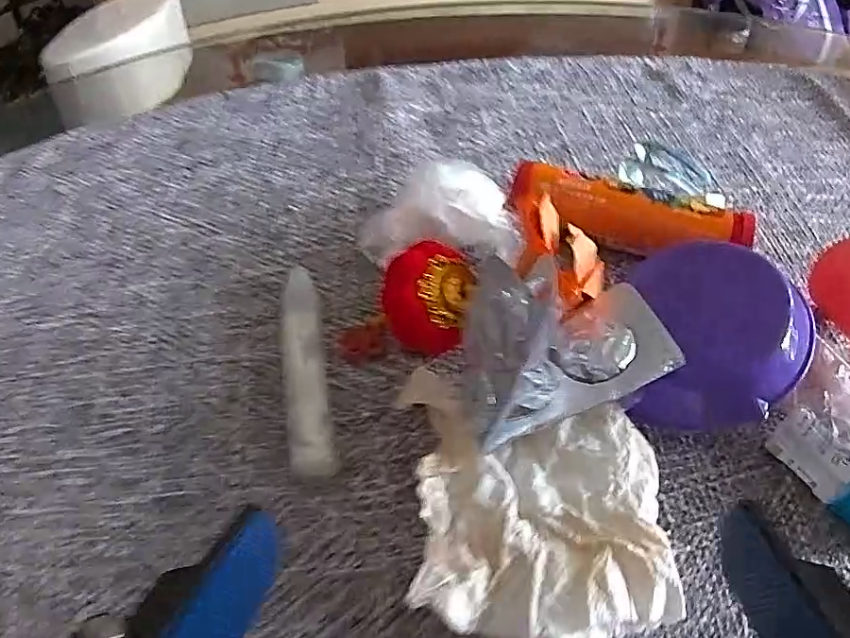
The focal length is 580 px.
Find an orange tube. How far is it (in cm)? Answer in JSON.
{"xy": [615, 215], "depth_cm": 21.3}
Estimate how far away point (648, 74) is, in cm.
33.8
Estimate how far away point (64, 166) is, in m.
0.265
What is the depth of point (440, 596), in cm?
12.9
